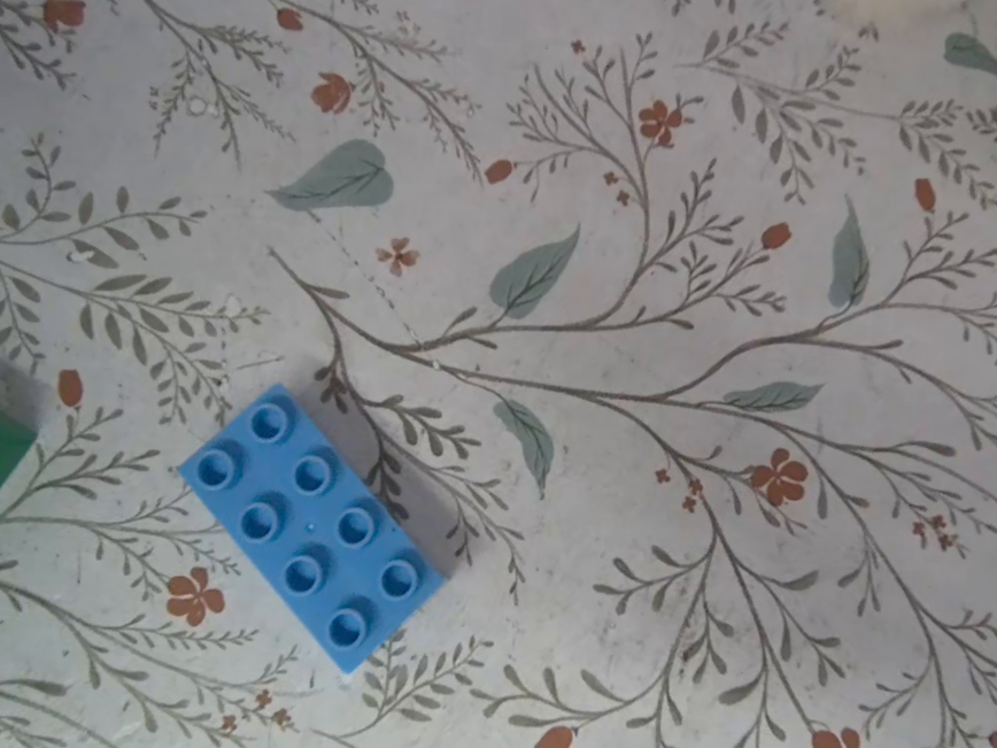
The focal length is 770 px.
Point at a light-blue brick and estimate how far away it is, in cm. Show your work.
Location: (315, 523)
Edge pixels: (228, 425), (396, 629)
Span in pixels = sqrt((396 - 228)**2 + (629 - 425)**2) = 264 px
Actual span ~ 6.3 cm
Distance from the camera = focal length * actual span / span in pixels = 770 * 6.3 / 264 = 18.4 cm
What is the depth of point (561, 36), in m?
0.236
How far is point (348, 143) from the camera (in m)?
0.226
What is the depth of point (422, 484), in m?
0.216
